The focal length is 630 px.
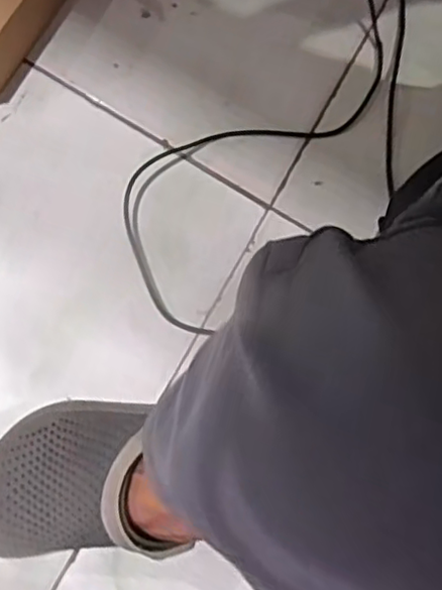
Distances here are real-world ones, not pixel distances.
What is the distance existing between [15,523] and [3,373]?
0.409 ft

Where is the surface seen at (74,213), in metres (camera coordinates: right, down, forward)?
(-0.144, -0.081, 0.606)

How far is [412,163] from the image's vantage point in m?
0.647

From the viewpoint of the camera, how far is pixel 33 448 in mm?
525

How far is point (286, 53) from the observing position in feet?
2.131

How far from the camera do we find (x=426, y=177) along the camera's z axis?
1.898 ft

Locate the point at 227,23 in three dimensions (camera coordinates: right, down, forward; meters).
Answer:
(0.011, -0.295, 0.643)

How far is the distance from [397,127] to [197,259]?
0.255 metres

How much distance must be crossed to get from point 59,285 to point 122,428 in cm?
15.0

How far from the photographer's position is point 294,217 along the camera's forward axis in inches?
24.82

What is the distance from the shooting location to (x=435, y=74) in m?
0.679

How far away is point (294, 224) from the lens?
627 mm

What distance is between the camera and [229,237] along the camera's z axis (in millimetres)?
617

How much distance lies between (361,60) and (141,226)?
303 millimetres

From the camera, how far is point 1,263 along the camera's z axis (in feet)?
1.934

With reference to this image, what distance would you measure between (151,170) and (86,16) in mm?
185

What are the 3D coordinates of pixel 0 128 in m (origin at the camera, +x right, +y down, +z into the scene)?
(-0.220, -0.165, 0.587)

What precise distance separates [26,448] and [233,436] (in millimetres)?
418
